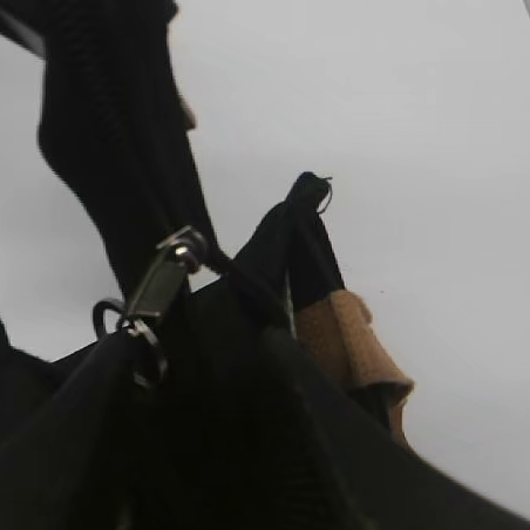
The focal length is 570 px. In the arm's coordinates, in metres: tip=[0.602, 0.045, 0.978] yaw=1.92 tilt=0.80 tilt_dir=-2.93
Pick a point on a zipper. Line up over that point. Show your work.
Zipper: at (161, 283)
Where the gripper would land: (195, 384)
Gap right in the picture ~ -0.009 m
Gap up in the picture ~ 0.016 m
Picture right, in the arm's axes = (cos(yaw), sin(yaw)) = (cos(1.92), sin(1.92)) = (-0.342, 0.940)
Picture up, in the arm's axes = (-sin(yaw), cos(yaw)) = (-0.940, -0.342)
Move = gap right * picture right + gap up * picture up = -0.009 * (-0.342, 0.940) + 0.016 * (-0.940, -0.342) = (-0.012, -0.014) m
Target = tip + move = (0.602, 0.045) + (-0.012, -0.014) = (0.590, 0.031) m
Distance to move = sqrt((-0.012)**2 + (-0.014)**2) = 0.018 m
Lined up before moving (within 0.02 m)? 0.018 < 0.02, so yes
